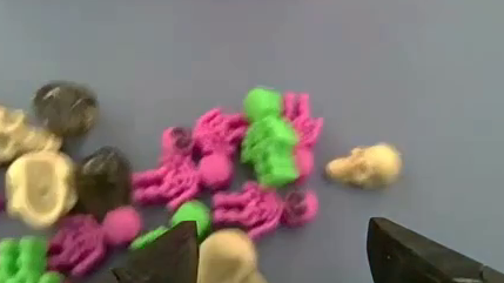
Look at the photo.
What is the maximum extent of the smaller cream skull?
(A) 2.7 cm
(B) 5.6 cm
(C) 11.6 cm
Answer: A
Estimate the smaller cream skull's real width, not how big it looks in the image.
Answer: 1.5 cm.
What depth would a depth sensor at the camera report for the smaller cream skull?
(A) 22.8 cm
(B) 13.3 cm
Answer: B
